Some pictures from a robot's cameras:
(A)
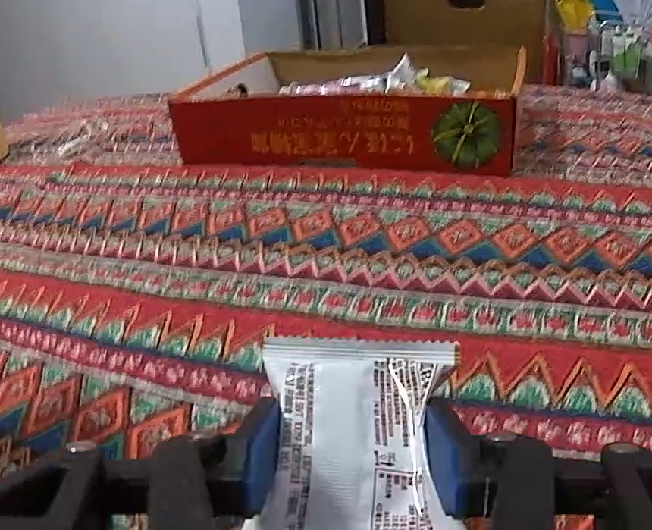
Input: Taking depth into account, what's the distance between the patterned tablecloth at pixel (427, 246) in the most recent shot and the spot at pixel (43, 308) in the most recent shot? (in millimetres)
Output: 266
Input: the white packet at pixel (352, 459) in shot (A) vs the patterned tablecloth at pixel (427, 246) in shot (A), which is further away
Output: patterned tablecloth
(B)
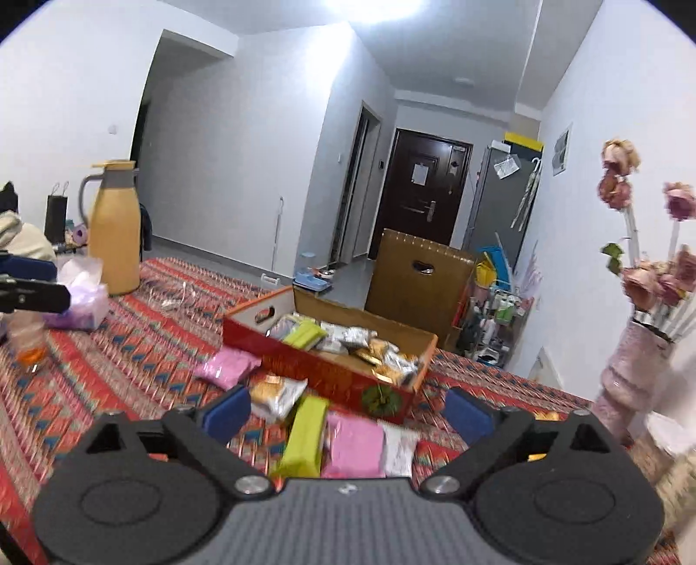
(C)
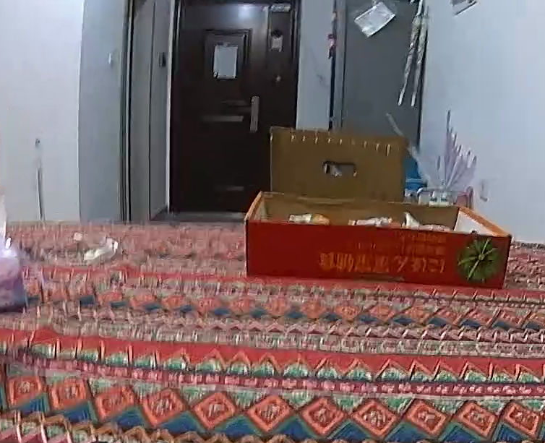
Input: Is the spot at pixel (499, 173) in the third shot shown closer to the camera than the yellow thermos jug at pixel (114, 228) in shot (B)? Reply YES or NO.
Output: NO
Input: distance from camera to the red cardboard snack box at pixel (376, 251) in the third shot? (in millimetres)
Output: 638
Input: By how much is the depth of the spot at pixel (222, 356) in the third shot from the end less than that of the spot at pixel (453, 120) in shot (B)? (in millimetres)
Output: 3644
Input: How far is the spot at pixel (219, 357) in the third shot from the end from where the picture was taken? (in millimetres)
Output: 295
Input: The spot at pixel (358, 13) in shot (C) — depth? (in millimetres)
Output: 3193
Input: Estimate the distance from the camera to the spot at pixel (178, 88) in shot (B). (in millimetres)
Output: 2929
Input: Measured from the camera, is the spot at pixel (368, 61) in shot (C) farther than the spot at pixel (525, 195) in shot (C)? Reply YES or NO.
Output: YES
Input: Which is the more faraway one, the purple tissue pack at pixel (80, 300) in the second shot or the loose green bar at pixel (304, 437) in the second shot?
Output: purple tissue pack
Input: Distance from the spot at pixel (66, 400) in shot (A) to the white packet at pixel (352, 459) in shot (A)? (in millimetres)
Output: 209
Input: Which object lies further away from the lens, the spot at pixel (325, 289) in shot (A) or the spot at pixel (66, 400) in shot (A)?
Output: spot at pixel (325, 289) in shot (A)
